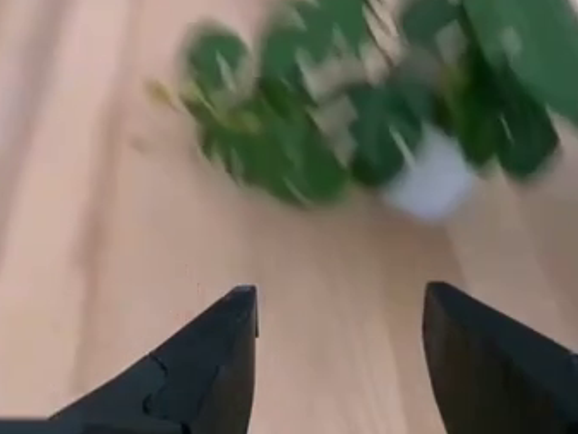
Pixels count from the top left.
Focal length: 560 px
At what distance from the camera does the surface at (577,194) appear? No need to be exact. 35 cm
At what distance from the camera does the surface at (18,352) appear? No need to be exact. 24 cm
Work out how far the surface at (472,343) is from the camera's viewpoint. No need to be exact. 8 cm
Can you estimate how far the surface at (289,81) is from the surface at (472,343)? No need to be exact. 20 cm
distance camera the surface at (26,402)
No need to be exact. 23 cm
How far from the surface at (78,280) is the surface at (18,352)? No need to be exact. 4 cm
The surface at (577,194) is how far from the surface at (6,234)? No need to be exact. 33 cm
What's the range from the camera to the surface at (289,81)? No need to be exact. 26 cm
